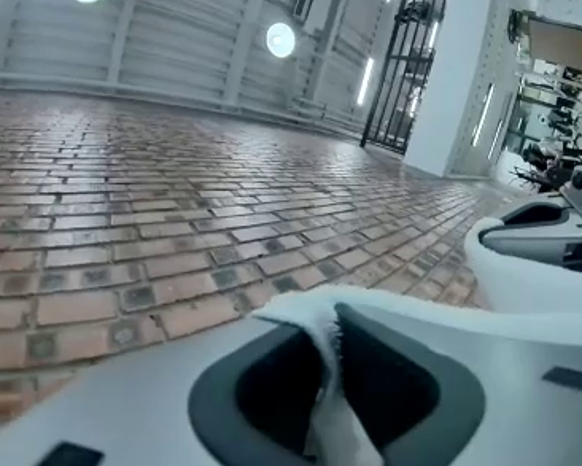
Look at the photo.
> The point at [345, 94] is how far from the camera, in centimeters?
512.6 centimeters
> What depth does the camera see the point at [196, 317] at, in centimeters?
34.6 centimeters
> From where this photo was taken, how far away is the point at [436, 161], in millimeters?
2821 millimeters
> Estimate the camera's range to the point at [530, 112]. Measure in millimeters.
4486 millimeters
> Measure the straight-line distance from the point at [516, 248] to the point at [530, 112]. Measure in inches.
350.3 inches
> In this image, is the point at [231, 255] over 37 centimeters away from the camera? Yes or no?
yes
